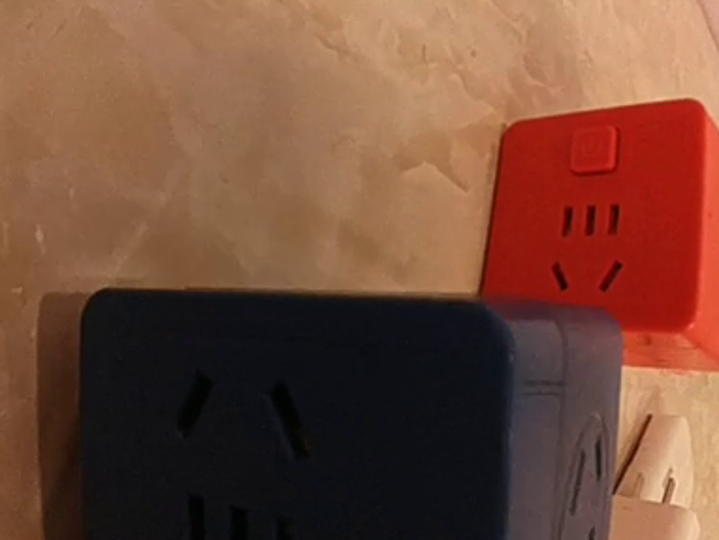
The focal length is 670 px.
Q1. Pixel (59, 435) further away than pixel (206, 162)? Return a boolean.
A1. False

Q2. So how far away from us is pixel (185, 136) in this picture? Use inches. Just the number.
A2. 4.4

Q3. what depth is pixel (507, 183) at
Use inches. Just the number.
A3. 6.9

Q4. Pixel (59, 435) from pixel (206, 162), distance? Use inches. Just the number.
A4. 2.1

Q5. At what distance from the camera does pixel (281, 95) appear? Use inches. Just the number.
A5. 5.0

Q6. what depth is pixel (19, 185) at
Use inches. Just the number.
A6. 3.6

Q7. What's the distance to pixel (514, 315) from the camera position? Use inches. Just the number.
A7. 2.4

